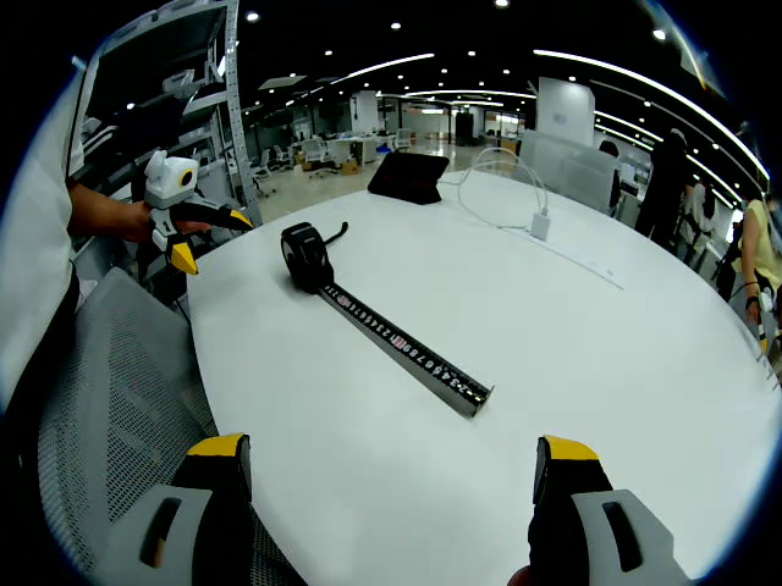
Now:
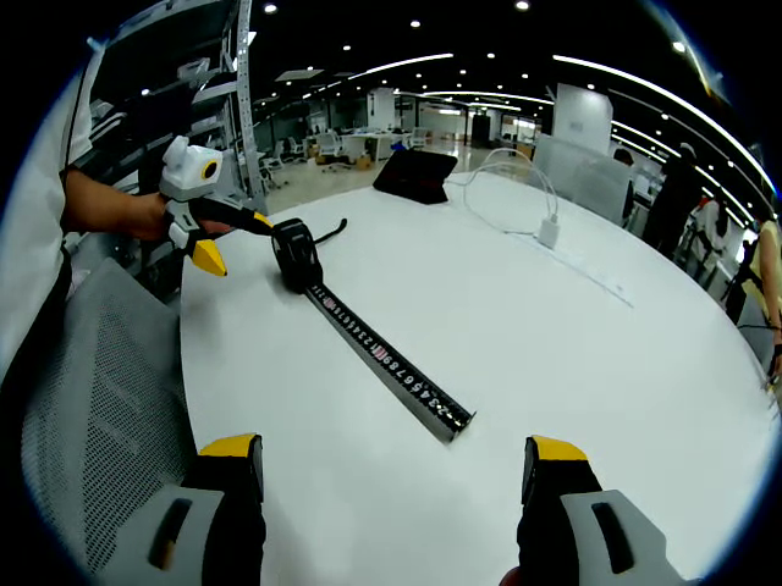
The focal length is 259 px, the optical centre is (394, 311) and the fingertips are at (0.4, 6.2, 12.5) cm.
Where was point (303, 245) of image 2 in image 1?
[315, 248]
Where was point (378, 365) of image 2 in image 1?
[398, 353]
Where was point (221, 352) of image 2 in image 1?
[237, 353]
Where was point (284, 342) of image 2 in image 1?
[303, 339]
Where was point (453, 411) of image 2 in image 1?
[473, 388]
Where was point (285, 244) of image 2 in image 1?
[297, 247]
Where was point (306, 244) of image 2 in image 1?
[317, 246]
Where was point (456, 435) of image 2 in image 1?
[478, 408]
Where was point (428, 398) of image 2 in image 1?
[448, 379]
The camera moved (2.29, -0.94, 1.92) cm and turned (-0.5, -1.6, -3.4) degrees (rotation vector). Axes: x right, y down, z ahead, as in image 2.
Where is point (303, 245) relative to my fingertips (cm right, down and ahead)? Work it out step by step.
In image 1: (315, 248)
Lens distortion: small
Corrected for the turn = (315, 248) rotated by (0.5, 1.6, 3.4) degrees = (327, 242)
Shift in x = 327 - 303 = 24 px
Pixels from centre = 327 - 394 = -67 px
Depth = (focal length × move right - pixels from centre × move ahead) / shift = (259 × 2.29 - (-67) × 1.92) / 24 = (593.11 - (-128.64)) / 24 = 721.75 / 24 = 30.1 cm
Right of the camera ≈ -11.3 cm
Down from the camera ≈ -8.1 cm
Offset = (right, down, depth) - fingertips = (-11.3, -8.1, 30.1) - (0.4, 6.2, 12.5) = (-11.7, -14.3, 17.6) cm
Between the fingers? no
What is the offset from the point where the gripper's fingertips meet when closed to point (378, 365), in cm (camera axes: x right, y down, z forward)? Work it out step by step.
In image 1: (398, 353)
Lens distortion: small
Corrected for the turn = (398, 353) rotated by (0.5, 1.6, 3.4) degrees = (403, 351)
Shift in x = 403 - 378 = 25 px
Pixels from centre = 403 - 394 = 9 px
Depth = (focal length × move right - pixels from centre × move ahead) / shift = (259 × 2.29 - 9 × 1.92) / 25 = (593.11 - 17.28) / 25 = 575.83 / 25 = 23.0 cm
Right of the camera = (x - centre x) × depth / focal length = (378 - 394) × 23.0 / 259 = -1.4 cm
Down from the camera = (y - centre y) × depth / focal length = (365 - 311) × 23.0 / 259 = 4.8 cm
Offset = (right, down, depth) - fingertips = (-1.4, 4.8, 23.0) - (0.4, 6.2, 12.5) = (-1.8, -1.4, 10.5) cm
Between the fingers? no
